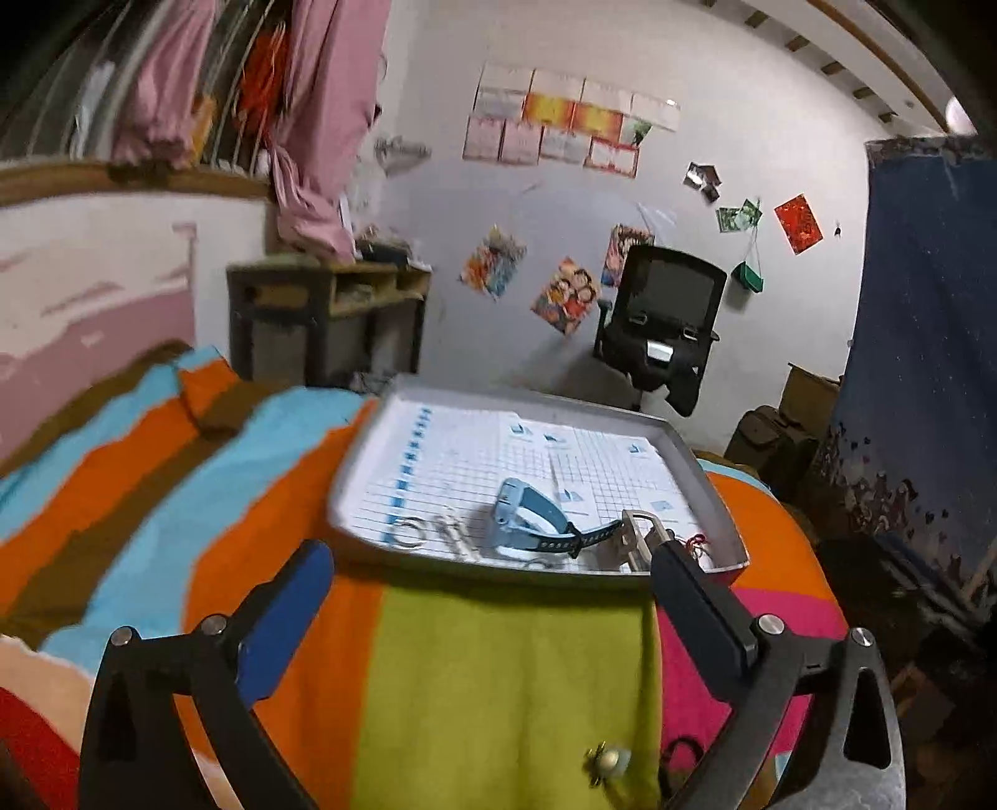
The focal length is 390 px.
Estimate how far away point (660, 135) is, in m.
1.51
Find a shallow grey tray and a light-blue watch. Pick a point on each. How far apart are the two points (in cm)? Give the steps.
Shallow grey tray: at (728, 552), depth ≈ 29.0 cm
Light-blue watch: at (510, 529), depth ≈ 26.9 cm
Gap in the image plane ≈ 20.6 cm
Depth gap = 29.0 − 26.9 = 2.1 cm
Distance = √(gap in the image plane² + depth gap²) = √(20.6² + 2.1²) = 20.7 cm
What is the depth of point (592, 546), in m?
0.30
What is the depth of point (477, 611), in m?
0.25
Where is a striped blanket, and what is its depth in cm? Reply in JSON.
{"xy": [199, 448], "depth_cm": 52.9}
